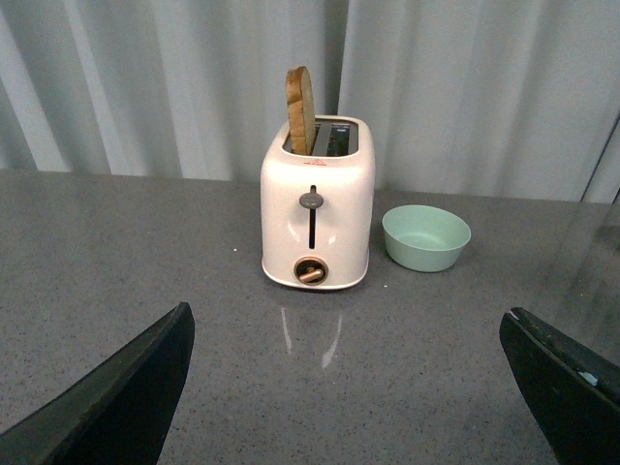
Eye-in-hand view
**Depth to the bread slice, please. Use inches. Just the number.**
16.9

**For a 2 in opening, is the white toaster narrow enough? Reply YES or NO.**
NO

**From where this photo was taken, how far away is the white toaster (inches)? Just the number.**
14.9

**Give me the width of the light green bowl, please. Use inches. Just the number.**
4.4

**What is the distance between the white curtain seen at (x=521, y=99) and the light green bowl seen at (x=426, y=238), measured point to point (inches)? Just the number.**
11.4

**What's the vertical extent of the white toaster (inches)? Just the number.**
6.5

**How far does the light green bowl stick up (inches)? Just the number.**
1.8

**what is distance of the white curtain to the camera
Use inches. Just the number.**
24.8

